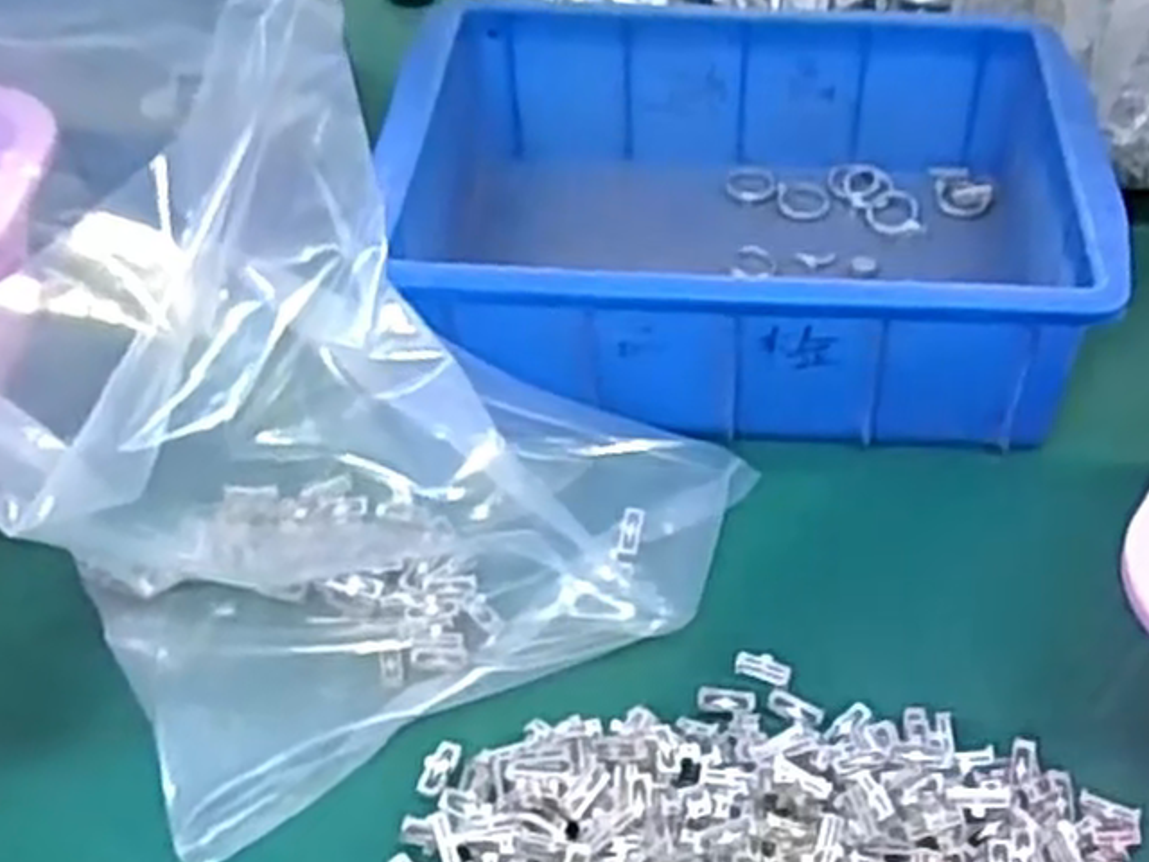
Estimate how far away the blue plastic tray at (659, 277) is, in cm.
47.8
